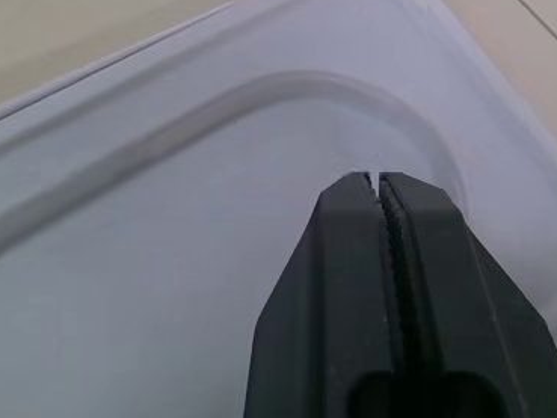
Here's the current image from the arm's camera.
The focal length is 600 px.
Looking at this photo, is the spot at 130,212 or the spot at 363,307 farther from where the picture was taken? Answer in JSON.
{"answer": "spot at 130,212"}
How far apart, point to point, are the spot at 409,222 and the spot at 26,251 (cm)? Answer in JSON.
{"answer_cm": 6.6}
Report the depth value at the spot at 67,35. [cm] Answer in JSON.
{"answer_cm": 12.8}
